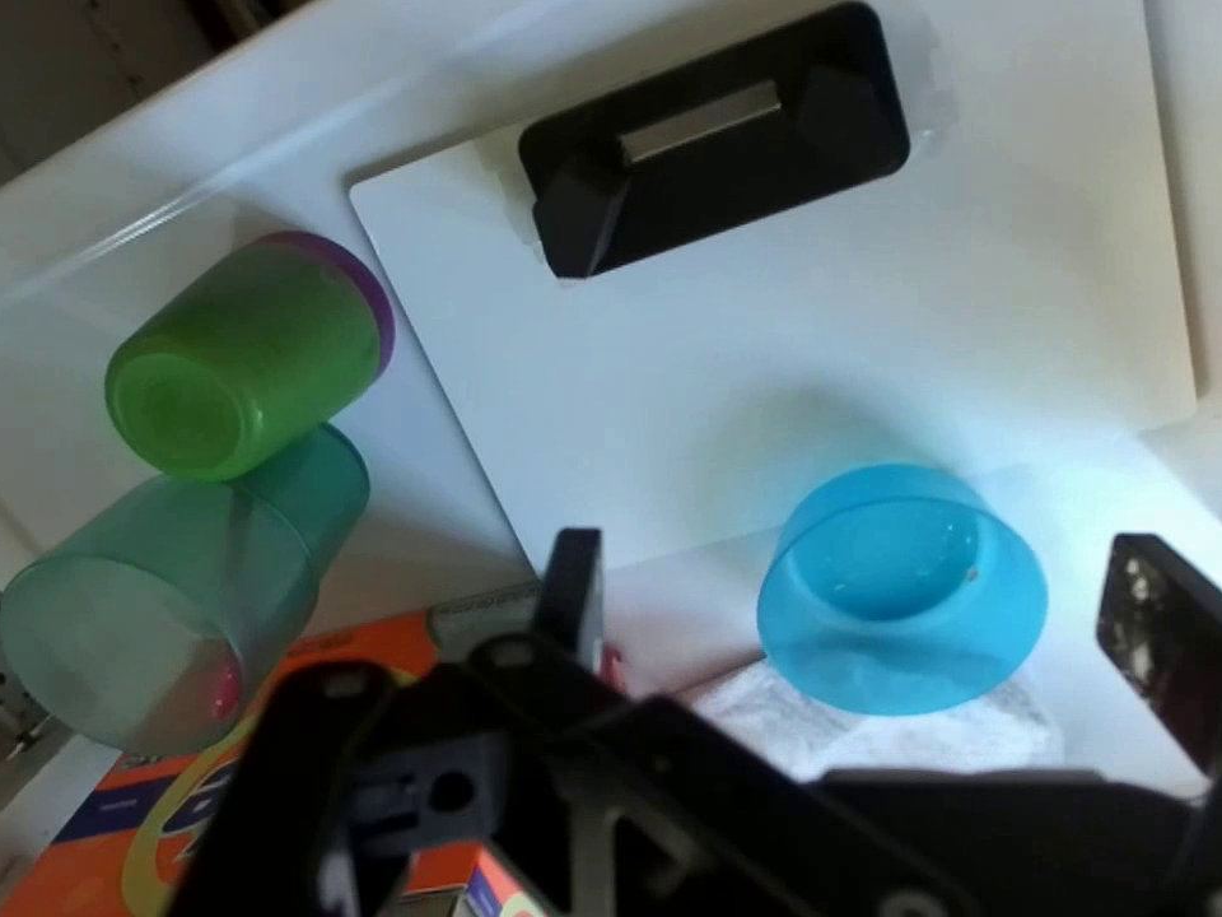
Would you say the green cup near (260, 349) is wider than 0.2 meters? -> No
Can you estimate how far the green cup near (260, 349) is from the blue bowl near (894, 586), in metres? Leave out the unit. -> 0.289
Say the depth of the blue bowl near (894, 586). In metres, please. Leave out the unit. -> 0.438
Camera distance of the green cup near (260, 349), in metres? Leave out the unit. -> 0.325
What's the physical length of the green cup near (260, 349), in metres? Leave out the unit. -> 0.117
